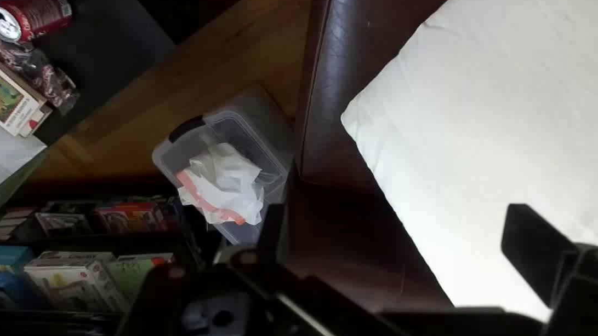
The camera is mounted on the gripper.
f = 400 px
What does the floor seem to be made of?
Wood
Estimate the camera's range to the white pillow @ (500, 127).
45.3 centimetres
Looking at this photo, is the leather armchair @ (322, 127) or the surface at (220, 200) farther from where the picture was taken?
the surface at (220, 200)
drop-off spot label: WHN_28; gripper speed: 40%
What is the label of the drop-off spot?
The drop-off spot label is WHN_28.
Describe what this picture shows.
A camera looks down at a room with a dark brown seat holding a white pillow, a clear bin on a wooden floor, and small boxes and other items to the left, with dark gripper parts along the bottom.
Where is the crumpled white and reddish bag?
It is in the clear plastic bin.
